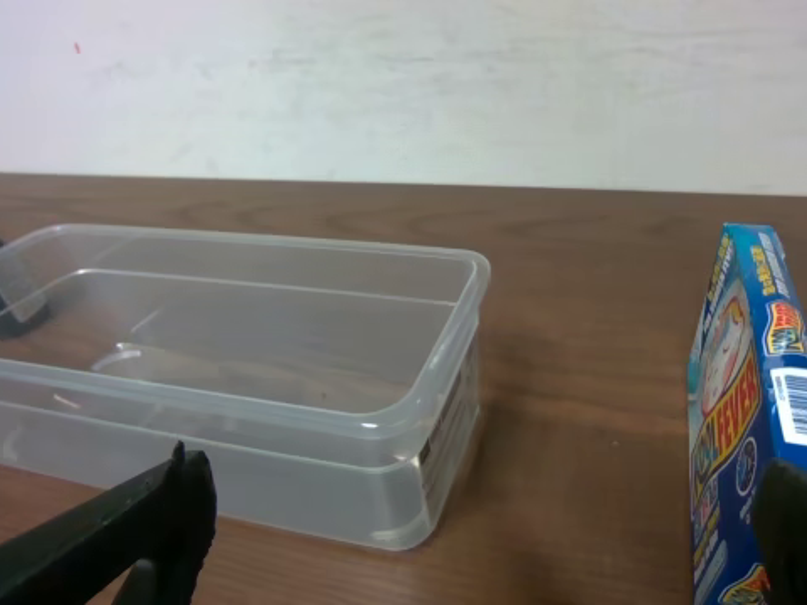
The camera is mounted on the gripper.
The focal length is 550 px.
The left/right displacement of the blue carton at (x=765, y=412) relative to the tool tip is 9.2 centimeters to the right.
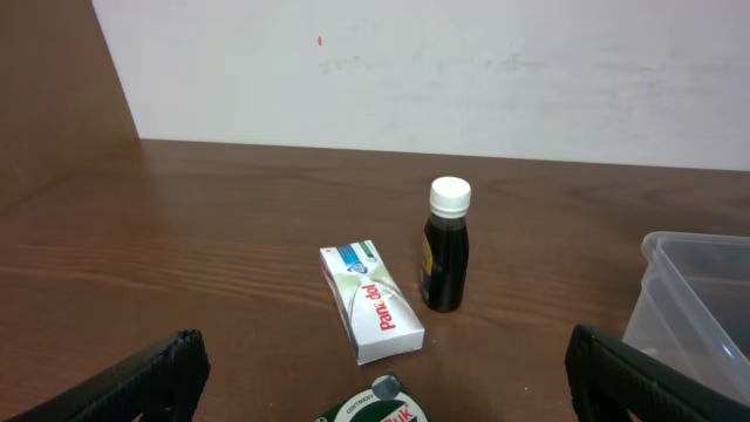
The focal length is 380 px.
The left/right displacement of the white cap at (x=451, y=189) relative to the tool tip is 5.3 centimeters to the right.
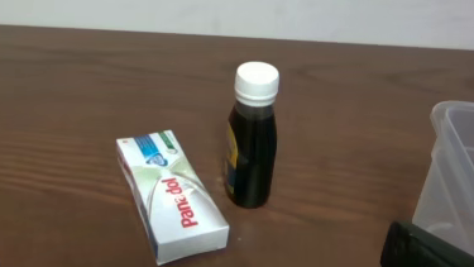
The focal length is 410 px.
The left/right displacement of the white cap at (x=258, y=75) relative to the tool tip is 5.3 centimeters to the right.
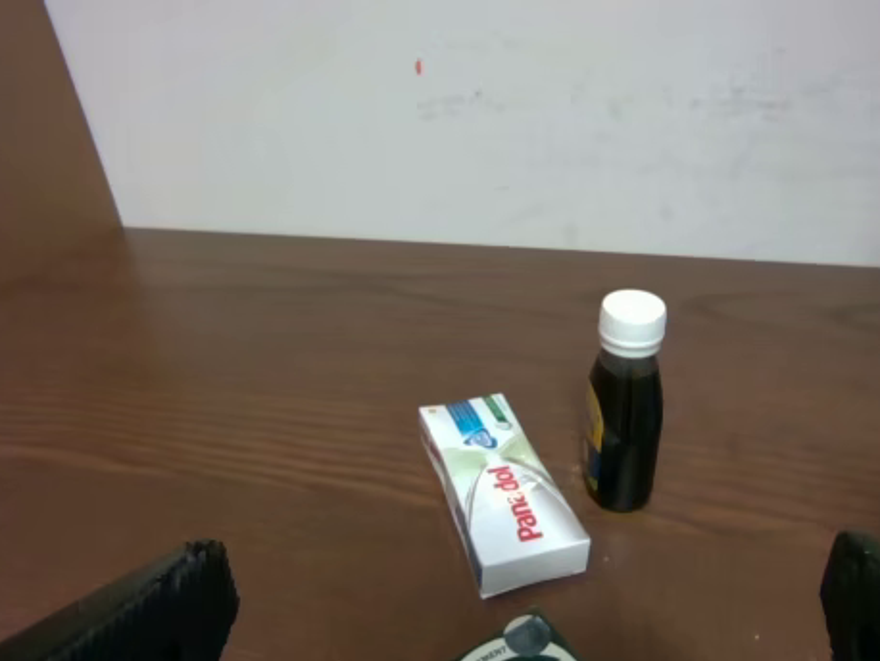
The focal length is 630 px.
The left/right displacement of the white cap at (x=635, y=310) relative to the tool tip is 5.3 centimeters to the right.
